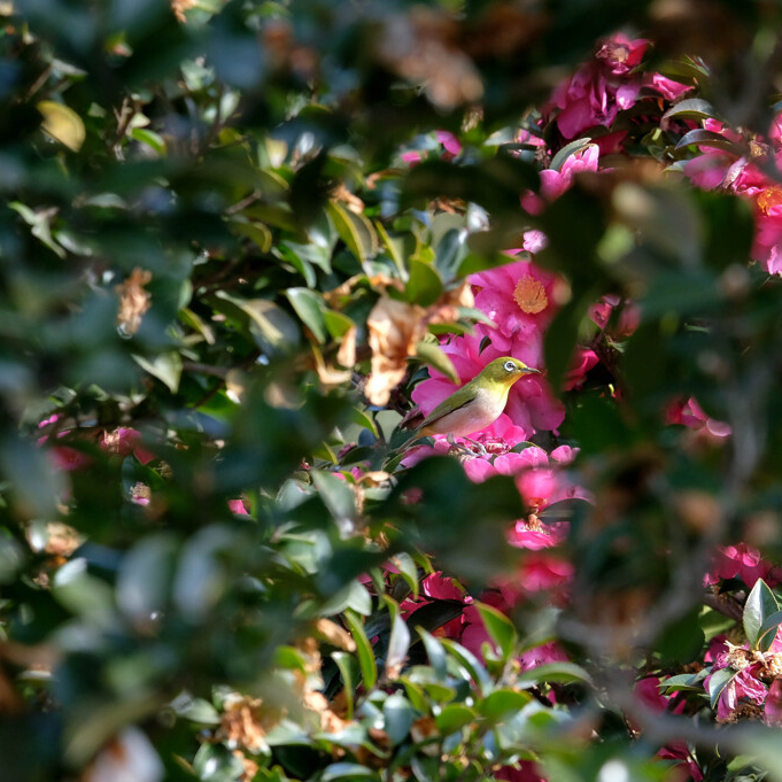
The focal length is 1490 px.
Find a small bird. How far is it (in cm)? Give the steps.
Position in the image: (475, 400)
Endpoints: (413, 438), (524, 363)
Span in pixels = sqrt((524 - 413)^2 + (438 - 363)^2) = 134 px
Physical span ≈ 9.9 cm
Distance = focal length * physical span / span in pixels = 1490 * 9.9 / 134 = 110.1 cm
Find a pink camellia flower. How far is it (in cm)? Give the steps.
Position in the image: (520, 397)
Endpoints: (432, 369), (559, 424)
Span in pixels = sqrt((559 - 432)^2 + (424 - 369)^2) = 138 px
Physical span ≈ 10.1 cm
Distance = focal length * physical span / span in pixels = 1490 * 10.1 / 138 = 109.1 cm
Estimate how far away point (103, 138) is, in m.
0.723
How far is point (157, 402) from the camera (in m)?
0.754
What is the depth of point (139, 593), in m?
0.600
